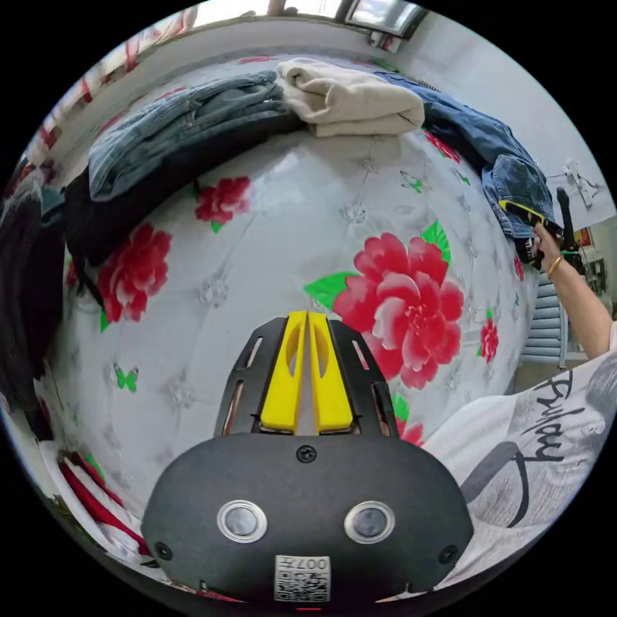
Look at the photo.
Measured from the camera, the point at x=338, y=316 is 7.2 in away.
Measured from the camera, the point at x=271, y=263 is 7.2 in away.
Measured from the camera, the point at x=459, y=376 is 7.9 in away.
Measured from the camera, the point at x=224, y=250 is 6.8 in away.
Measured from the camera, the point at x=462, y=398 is 7.9 in away.
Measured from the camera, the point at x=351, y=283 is 7.5 in away.
